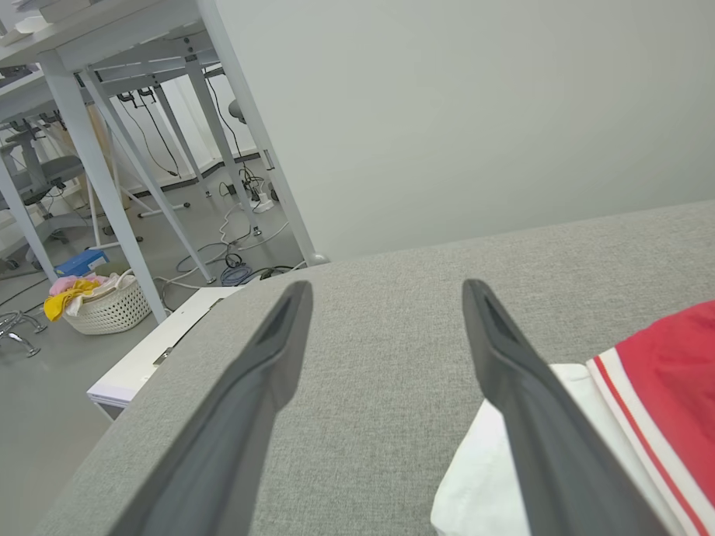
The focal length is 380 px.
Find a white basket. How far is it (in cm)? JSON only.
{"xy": [110, 313], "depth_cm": 116.5}
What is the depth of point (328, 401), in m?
0.258
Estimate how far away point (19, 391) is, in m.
1.116
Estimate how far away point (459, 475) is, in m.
0.190
